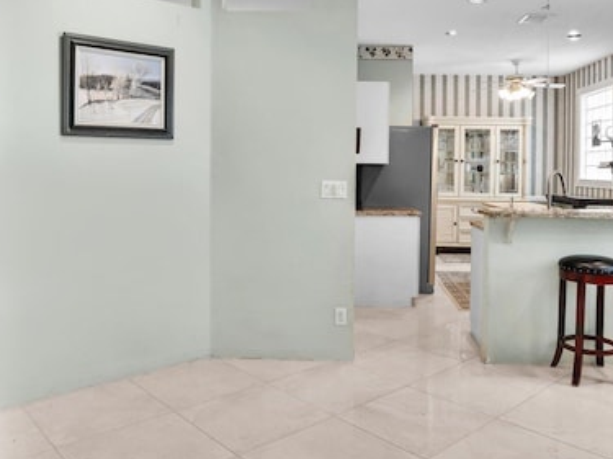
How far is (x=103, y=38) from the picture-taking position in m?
3.16

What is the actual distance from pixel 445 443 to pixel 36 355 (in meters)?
2.22

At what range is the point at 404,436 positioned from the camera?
2718mm

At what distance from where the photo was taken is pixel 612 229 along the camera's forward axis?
3.54 m

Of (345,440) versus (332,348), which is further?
(332,348)

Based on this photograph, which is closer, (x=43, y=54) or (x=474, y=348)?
(x=43, y=54)

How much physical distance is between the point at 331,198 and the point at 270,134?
0.58 m

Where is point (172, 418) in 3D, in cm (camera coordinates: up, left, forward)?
(-95, 67, 295)

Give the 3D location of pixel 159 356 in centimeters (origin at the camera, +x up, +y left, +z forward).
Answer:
(-79, 92, 365)

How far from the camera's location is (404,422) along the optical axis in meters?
2.87

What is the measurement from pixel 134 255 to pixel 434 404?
1.96m

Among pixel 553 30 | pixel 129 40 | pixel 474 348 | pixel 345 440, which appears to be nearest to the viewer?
pixel 345 440

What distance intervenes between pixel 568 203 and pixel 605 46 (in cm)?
249

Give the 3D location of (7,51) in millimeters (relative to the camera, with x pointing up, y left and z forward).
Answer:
(939, 1559, 2909)

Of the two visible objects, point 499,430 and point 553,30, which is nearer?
point 499,430

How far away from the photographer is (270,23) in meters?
3.52

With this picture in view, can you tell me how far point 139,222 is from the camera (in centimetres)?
346

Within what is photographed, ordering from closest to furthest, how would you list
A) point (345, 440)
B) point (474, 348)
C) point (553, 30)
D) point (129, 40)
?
point (345, 440) → point (129, 40) → point (474, 348) → point (553, 30)

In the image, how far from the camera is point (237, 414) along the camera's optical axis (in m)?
3.00

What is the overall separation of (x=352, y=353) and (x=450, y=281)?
2829mm

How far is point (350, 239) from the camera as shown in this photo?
3.68 meters

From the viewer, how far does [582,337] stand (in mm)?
3266

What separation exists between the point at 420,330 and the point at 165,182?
2.31 m
